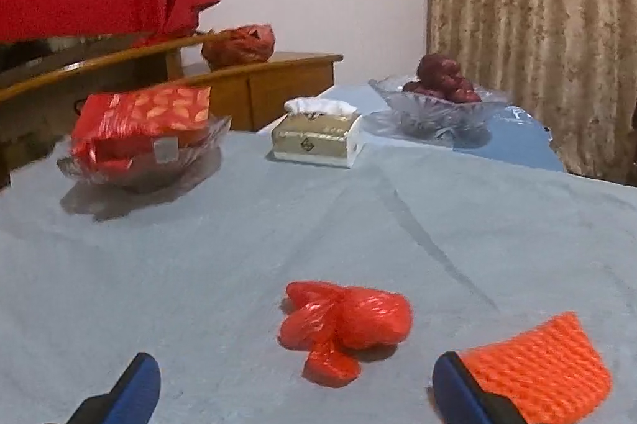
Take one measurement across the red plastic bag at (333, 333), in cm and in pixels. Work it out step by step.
Real size ≈ 7.6 cm
Endpoints: (282, 325), (395, 344)
Size in the image = √((395 − 282)² + (344 − 325)²) = 115 px
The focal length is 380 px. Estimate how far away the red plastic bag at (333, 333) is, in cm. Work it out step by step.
Depth = focal length × real size ÷ size in the image = 380 × 7.6 ÷ 115 = 25.1 cm
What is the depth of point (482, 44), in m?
1.910
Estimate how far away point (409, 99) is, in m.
0.582
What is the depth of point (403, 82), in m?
0.686
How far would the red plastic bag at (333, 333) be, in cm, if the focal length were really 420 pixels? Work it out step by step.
Depth = focal length × real size ÷ size in the image = 420 × 7.6 ÷ 115 = 27.8 cm
